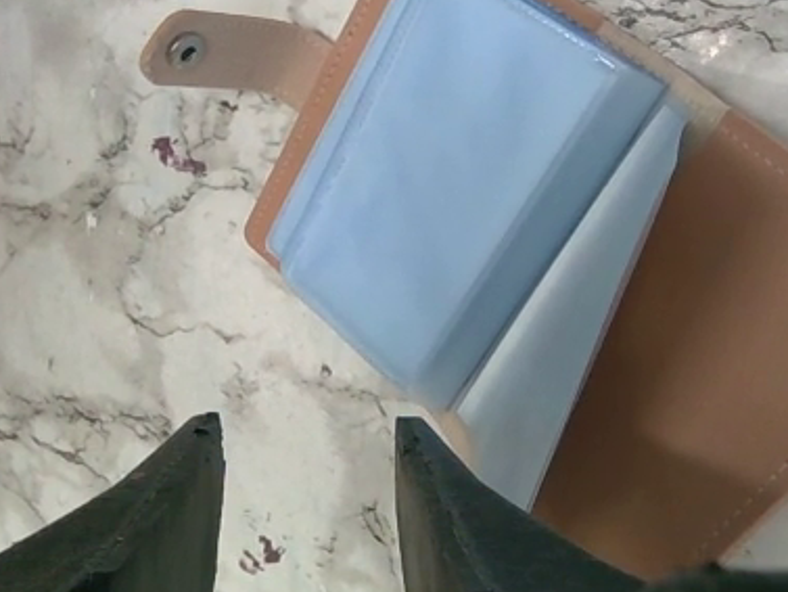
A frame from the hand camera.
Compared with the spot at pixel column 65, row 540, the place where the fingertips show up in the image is higher.
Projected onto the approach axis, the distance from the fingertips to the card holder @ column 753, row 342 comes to 21 mm.
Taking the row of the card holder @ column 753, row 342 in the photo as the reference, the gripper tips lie below it.
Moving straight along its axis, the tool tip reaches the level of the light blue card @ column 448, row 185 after 72 mm.
